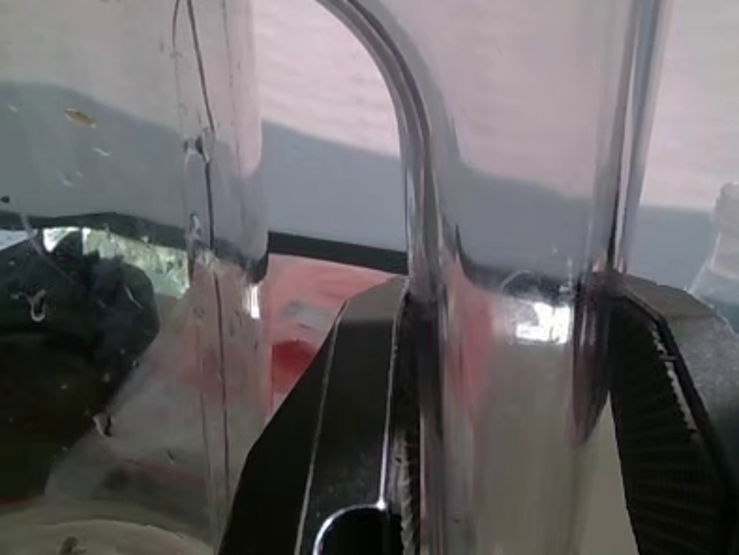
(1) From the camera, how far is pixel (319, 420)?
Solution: The camera is separated from pixel (319, 420) by 6.7 cm.
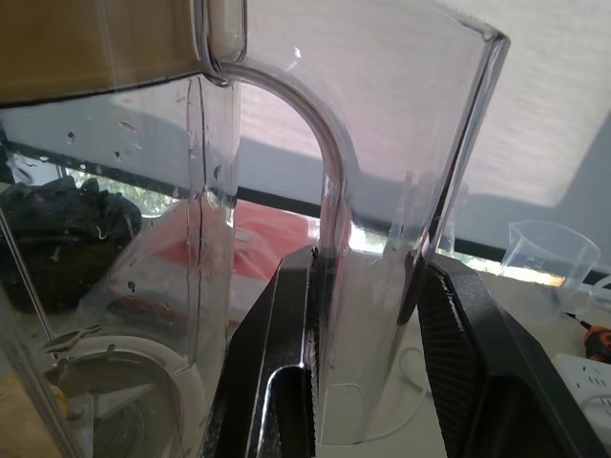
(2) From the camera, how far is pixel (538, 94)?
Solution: The camera is separated from pixel (538, 94) by 59.3 cm.
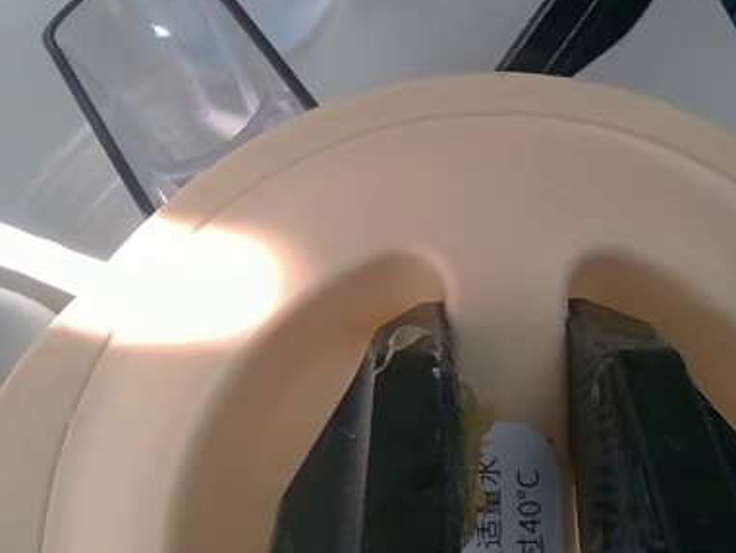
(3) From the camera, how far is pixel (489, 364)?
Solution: The camera is separated from pixel (489, 364) by 9.3 cm.
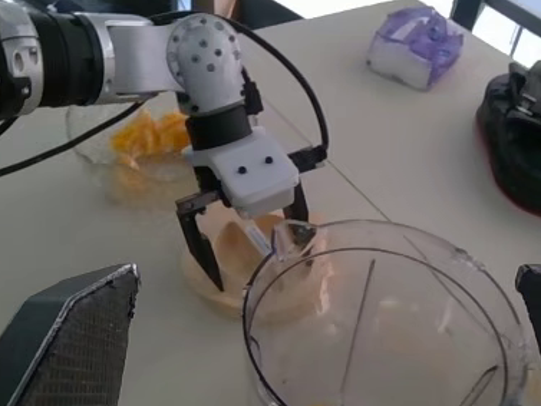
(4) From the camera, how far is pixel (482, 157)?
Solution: The camera is separated from pixel (482, 157) by 65.8 cm.
